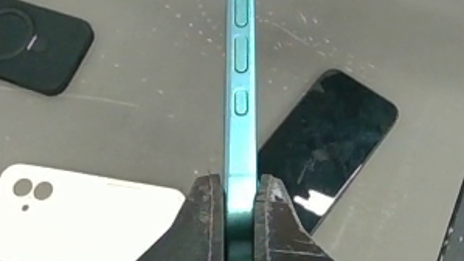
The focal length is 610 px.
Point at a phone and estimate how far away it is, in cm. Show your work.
Location: (340, 121)
Endpoints: (286, 119), (356, 173)
Apparent span = sqrt((356 - 286)^2 + (173 - 119)^2) = 88 px
True span ≈ 7.0 cm
Depth = focal length * true span / apparent span = 610 * 7.0 / 88 = 48.5 cm
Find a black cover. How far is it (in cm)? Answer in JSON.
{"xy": [22, 44], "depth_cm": 52.7}
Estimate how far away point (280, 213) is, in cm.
11.7
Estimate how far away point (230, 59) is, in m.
0.151
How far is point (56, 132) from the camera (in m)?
0.501
